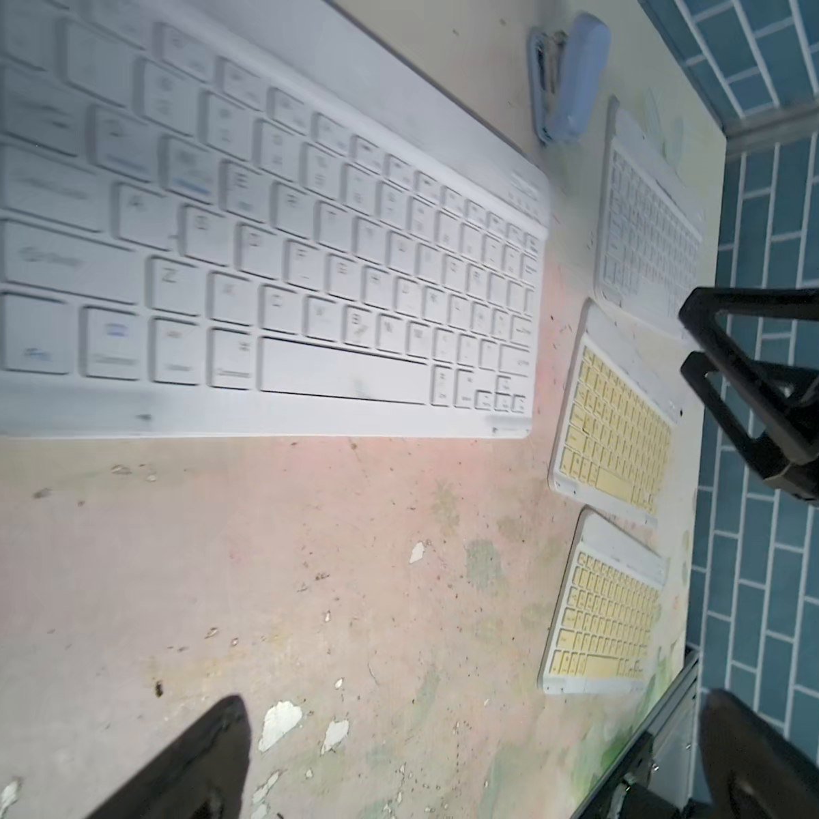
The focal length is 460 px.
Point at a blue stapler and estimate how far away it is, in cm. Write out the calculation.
Location: (568, 58)
Edge pixels: (529, 78), (598, 78)
Size in pixels = 598 - 529 = 69 px
Actual size ≈ 4.3 cm
Distance from the camera = focal length · actual size / size in pixels = 460 · 4.3 / 69 = 28.7 cm
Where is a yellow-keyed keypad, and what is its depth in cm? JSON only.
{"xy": [609, 615], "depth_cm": 45.7}
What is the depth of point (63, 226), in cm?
12.2
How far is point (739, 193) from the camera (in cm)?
64.8
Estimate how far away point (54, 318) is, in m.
0.122
